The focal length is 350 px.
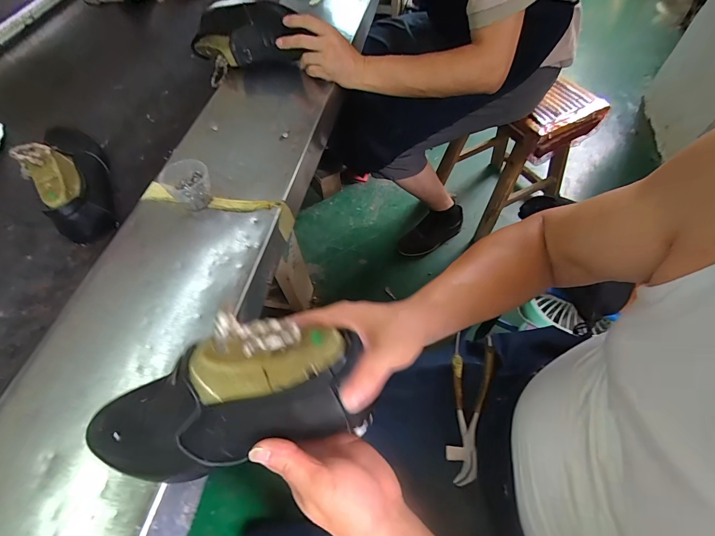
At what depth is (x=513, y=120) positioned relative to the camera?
97.7 centimetres

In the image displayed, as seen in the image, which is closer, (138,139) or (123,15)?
(138,139)

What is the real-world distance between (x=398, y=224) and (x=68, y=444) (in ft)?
3.769

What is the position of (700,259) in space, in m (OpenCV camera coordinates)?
(0.226, -0.006, 0.231)

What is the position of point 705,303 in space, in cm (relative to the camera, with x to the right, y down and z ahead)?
(22.3, 2.3, 22.5)

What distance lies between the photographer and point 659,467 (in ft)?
0.778

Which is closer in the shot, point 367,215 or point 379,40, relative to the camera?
point 379,40

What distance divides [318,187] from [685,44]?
165.5 cm

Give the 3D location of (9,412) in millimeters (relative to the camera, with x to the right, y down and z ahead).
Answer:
(-376, 156, 379)

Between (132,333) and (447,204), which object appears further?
(447,204)

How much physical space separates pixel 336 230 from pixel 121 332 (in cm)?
100.3

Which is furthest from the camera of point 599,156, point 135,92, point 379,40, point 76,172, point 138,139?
point 599,156

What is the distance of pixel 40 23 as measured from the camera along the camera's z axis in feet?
3.317

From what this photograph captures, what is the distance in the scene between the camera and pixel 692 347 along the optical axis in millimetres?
227

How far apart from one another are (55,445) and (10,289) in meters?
0.292

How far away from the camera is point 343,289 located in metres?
1.209

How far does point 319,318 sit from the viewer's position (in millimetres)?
302

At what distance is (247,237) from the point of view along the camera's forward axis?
488 millimetres

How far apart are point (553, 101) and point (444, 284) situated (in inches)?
36.57

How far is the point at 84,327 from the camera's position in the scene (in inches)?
16.74

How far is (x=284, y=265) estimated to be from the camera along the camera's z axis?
91.6cm

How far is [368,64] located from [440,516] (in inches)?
29.42

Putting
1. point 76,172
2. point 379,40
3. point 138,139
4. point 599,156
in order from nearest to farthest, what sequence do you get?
1. point 76,172
2. point 138,139
3. point 379,40
4. point 599,156
